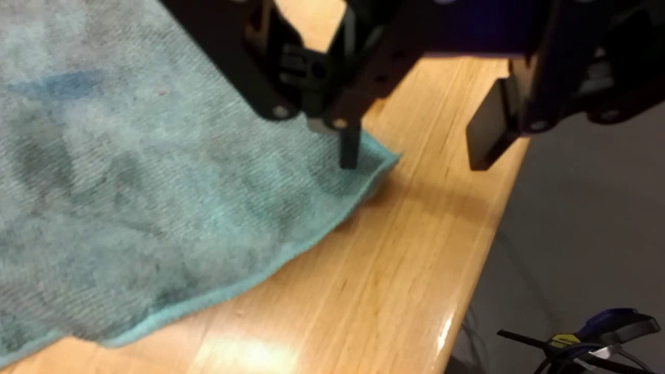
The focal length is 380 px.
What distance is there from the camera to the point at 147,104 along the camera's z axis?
0.176 meters

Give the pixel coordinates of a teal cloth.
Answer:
(182,182)
